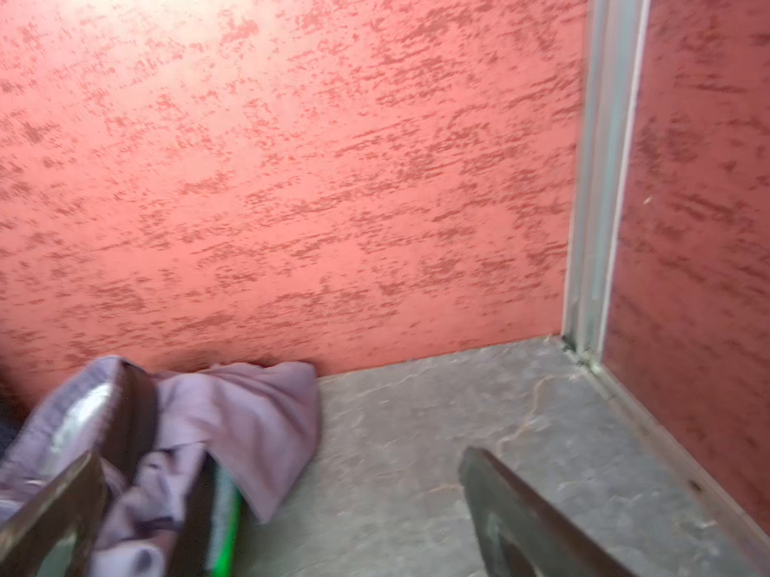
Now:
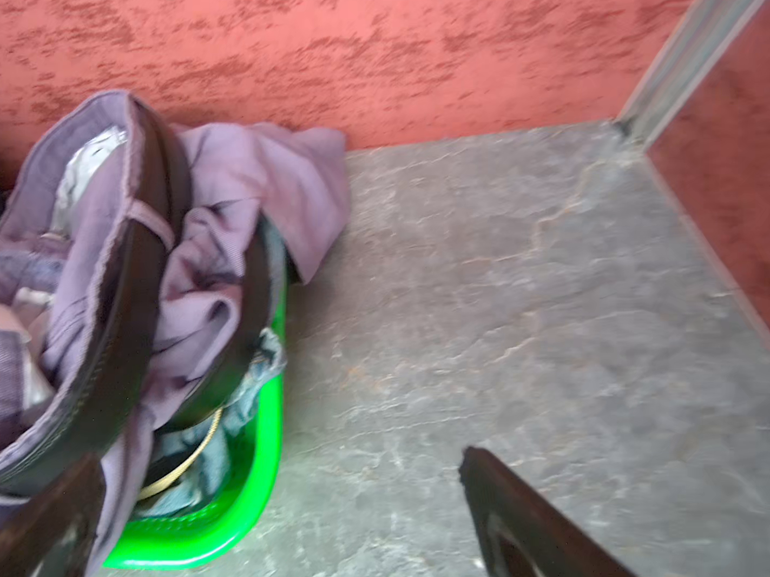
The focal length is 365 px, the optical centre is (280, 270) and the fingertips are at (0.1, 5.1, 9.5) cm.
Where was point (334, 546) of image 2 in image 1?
out of view
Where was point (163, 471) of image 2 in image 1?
out of view
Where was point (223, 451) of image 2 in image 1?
out of view
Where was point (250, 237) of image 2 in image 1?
[193, 480]
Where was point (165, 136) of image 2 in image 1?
[140, 390]
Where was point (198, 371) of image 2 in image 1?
out of view
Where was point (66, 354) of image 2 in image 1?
out of view
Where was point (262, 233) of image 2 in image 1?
[211, 472]
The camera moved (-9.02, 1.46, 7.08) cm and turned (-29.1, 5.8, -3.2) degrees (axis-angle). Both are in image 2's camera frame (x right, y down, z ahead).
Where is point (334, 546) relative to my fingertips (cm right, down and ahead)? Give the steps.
In image 1: out of view, so can't triangulate
Depth by eye ~ 29.6 cm
Right of the camera ~ 4.4 cm
Down from the camera ~ 21.0 cm
Offset = (right, down, depth) - fingertips = (4.4, 21.0, 29.6) - (0.1, 5.1, 9.5) = (4.3, 15.9, 20.1) cm
Between the fingers? no
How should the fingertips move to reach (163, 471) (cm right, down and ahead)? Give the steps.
In image 1: out of view, so can't triangulate
Depth by eye ~ 25.9 cm
Right of the camera ~ -8.4 cm
Down from the camera ~ 13.3 cm
Offset = (right, down, depth) - fingertips = (-8.4, 13.3, 25.9) - (0.1, 5.1, 9.5) = (-8.5, 8.2, 16.4) cm
Between the fingers? no
